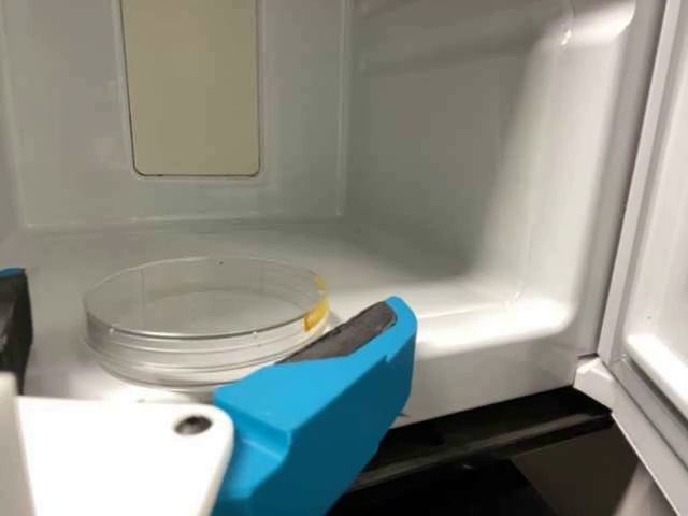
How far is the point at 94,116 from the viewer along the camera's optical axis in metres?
0.364

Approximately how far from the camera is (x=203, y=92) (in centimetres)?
38.0

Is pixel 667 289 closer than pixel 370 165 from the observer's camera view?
Yes

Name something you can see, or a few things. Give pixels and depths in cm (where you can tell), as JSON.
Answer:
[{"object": "petri dish", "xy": [203, 323]}, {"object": "incubator floor", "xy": [392, 277], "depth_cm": 28.6}]

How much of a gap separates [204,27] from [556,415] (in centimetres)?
34.9

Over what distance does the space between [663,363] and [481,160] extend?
13.8 cm

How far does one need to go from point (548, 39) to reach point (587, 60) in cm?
2.7

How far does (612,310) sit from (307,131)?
0.902ft

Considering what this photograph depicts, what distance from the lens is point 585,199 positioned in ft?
0.709

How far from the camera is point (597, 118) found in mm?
208

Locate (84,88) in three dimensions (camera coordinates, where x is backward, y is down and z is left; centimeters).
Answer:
(-35.7, -12.4, 19.0)

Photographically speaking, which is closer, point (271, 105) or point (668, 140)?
point (668, 140)

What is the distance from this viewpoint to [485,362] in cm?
21.3

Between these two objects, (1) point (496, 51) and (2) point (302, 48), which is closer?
(1) point (496, 51)

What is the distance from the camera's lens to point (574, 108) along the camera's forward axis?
0.218 metres

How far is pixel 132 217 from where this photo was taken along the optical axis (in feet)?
1.285

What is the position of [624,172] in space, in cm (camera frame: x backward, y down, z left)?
(-21.0, -3.7, -12.1)

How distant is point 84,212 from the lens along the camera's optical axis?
1.252 feet
